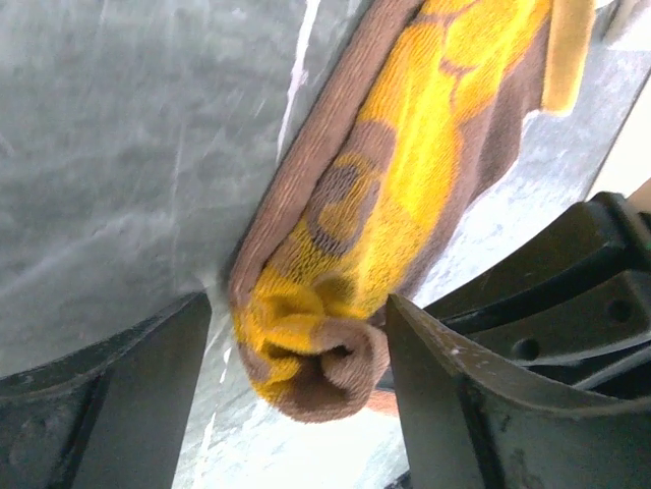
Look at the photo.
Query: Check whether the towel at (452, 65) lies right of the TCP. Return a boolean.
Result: true
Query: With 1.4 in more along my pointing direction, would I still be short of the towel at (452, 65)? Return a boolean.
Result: true
